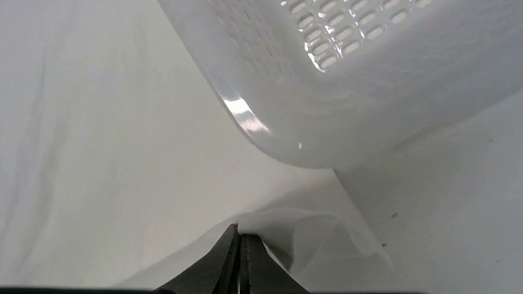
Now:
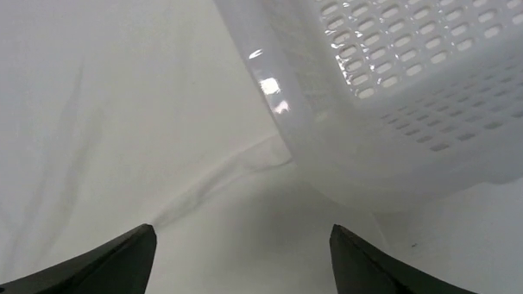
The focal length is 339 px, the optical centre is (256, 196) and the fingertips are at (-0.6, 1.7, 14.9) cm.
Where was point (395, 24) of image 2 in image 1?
out of view
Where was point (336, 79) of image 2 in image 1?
[296, 51]
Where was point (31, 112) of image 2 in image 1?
out of view
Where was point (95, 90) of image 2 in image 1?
[58, 88]
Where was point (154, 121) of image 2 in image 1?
[120, 113]
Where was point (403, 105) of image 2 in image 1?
[367, 71]
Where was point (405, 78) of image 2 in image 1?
[366, 42]
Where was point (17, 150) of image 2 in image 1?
out of view
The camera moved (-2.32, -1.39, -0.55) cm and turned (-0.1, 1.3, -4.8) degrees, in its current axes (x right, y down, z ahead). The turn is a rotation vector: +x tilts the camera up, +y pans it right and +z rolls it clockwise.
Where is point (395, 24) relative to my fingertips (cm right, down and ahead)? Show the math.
Same point in image 1: out of view, so can't triangulate
Estimated depth ≈ 20.6 cm
Right of the camera ≈ 8.6 cm
Down from the camera ≈ -10.6 cm
From the fingertips = (right, down, depth) - fingertips = (8.6, -10.6, 20.6) - (-0.6, 1.7, 14.9) = (9.2, -12.3, 5.7) cm
Would closing now pinch that exact spot? no
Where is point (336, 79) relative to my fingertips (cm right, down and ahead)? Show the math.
Same point in image 1: (296, 51)
Lens distortion: small
Corrected for the turn = (296, 51) rotated by (0.1, -1.3, 4.8) degrees = (300, 54)
Shift in x = 300 - 336 = -36 px
Pixels from centre = 300 - 256 = 44 px
Depth = (focal length * move right - pixels from centre * move ahead) / shift = (339 * (-2.32) - 44 * (-0.55)) / (-36) = (-786.48 - (-24.2)) / (-36) = -762.28 / (-36) = 21.2 cm
Right of the camera = (x - centre x) * depth / focal length = (336 - 256) * 21.2 / 339 = 5.0 cm
Down from the camera = (y - centre y) * depth / focal length = (79 - 196) * 21.2 / 339 = -7.3 cm
From the fingertips = (right, down, depth) - fingertips = (5.0, -7.3, 21.2) - (-0.6, 1.7, 14.9) = (5.6, -9.0, 6.3) cm
Would closing now pinch that exact spot? no
